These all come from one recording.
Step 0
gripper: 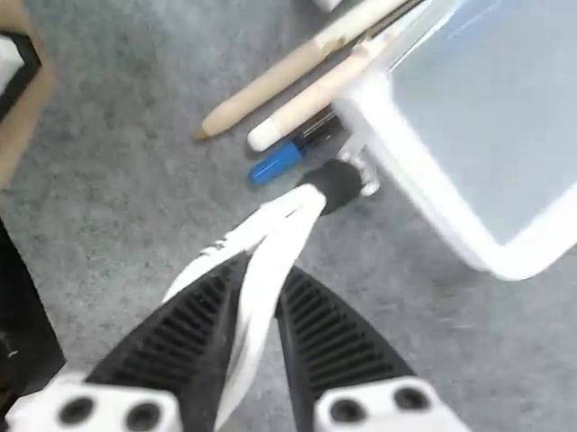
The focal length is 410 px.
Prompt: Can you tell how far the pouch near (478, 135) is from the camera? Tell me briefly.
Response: 20.6 cm, roughly.

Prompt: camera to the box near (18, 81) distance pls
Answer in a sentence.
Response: I'd say 18.1 cm.

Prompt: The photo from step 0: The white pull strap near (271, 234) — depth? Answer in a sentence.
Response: I'd say 13.6 cm.

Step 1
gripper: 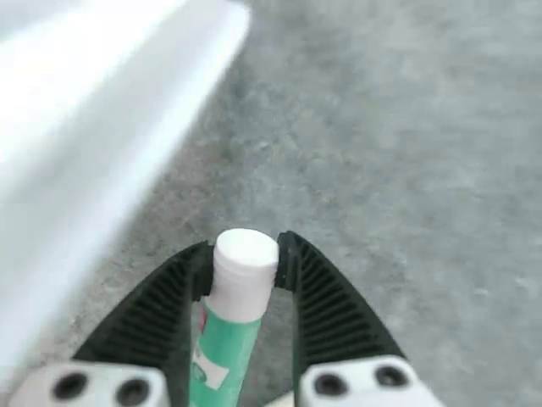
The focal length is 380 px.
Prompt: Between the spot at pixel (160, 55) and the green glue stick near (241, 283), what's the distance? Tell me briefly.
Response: approx 8.6 cm

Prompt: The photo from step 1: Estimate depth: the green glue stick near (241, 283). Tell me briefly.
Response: Roughly 12.0 cm from the viewpoint.

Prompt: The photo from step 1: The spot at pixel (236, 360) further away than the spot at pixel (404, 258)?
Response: No

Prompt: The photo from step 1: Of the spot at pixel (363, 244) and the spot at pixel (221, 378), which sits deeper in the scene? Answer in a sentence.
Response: I'd go with the spot at pixel (363, 244).

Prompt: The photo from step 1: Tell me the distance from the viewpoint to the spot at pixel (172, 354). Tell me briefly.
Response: Roughly 8.7 cm from the viewpoint.

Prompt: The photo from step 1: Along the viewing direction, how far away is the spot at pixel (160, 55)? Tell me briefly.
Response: 13.9 cm.

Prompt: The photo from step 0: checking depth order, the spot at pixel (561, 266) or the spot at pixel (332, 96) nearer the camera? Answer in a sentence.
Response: It's the spot at pixel (332, 96).

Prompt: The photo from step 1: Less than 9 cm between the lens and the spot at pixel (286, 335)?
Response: No

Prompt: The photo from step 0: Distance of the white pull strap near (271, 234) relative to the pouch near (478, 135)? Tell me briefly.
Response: Best guess: 13.2 cm.

